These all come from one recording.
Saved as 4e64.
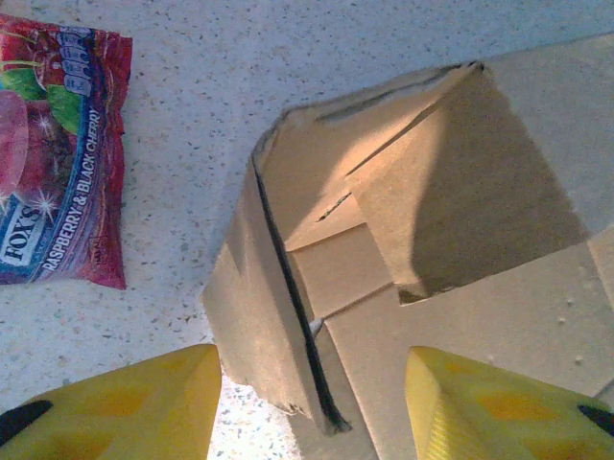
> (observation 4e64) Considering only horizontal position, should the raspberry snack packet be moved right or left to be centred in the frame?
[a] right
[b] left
a
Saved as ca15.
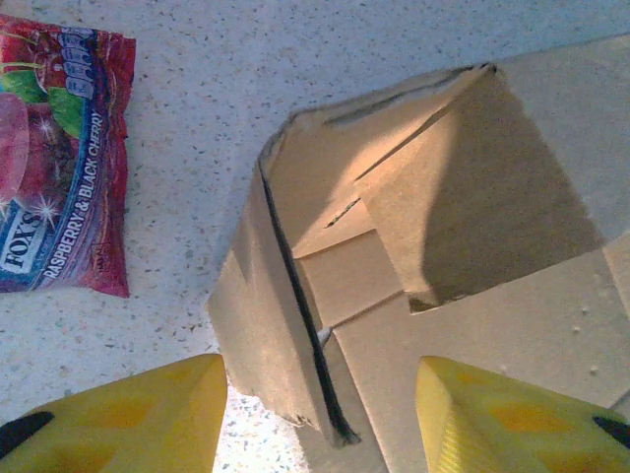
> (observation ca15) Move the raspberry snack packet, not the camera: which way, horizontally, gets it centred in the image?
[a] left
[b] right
b
